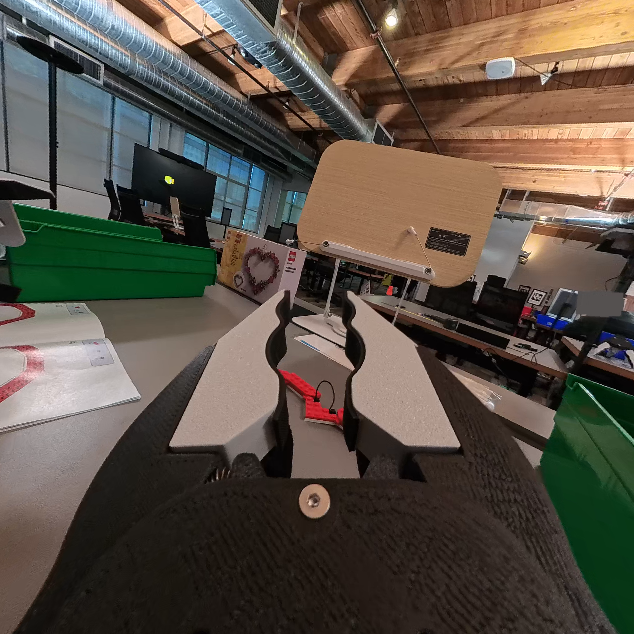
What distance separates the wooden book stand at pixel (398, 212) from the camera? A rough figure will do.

50 cm

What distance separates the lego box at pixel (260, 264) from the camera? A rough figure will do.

61 cm

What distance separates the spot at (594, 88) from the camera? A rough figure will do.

306 cm

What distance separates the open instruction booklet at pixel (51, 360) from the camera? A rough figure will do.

24 cm

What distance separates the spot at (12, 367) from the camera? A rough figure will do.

22 cm

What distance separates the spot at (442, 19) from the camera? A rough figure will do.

276 cm

